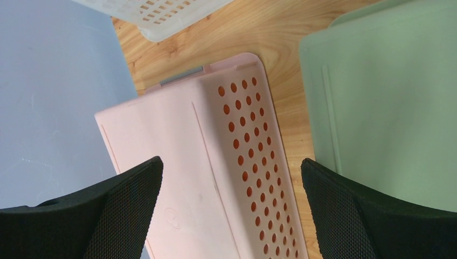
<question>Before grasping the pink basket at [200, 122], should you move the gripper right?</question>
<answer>No.</answer>
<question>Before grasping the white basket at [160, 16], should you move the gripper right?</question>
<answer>No.</answer>
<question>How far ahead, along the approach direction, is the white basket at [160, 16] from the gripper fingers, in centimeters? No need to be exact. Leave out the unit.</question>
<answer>17</answer>
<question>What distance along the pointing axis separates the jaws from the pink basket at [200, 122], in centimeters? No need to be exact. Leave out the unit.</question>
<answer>4</answer>
